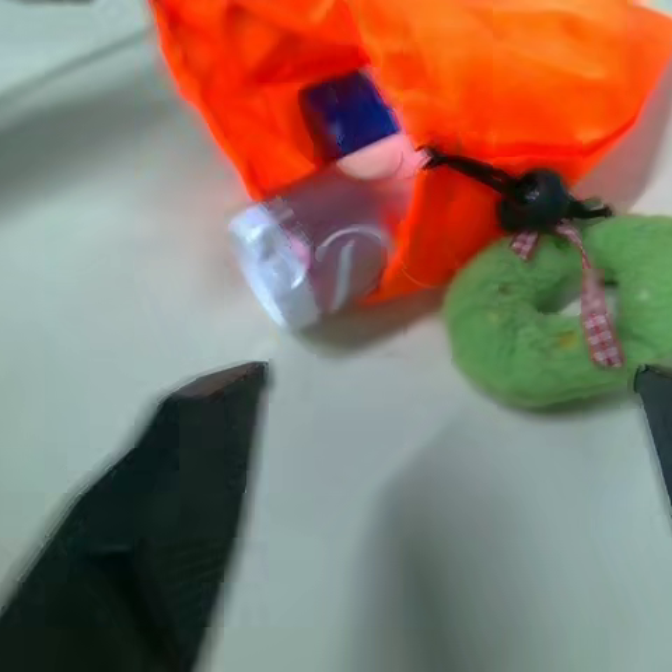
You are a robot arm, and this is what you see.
Question: 9.1 centimetres wide hole, the white tube pass or not
Answer: Yes.

Question: i need the depth for the white tube
Answer: About 14.8 centimetres.

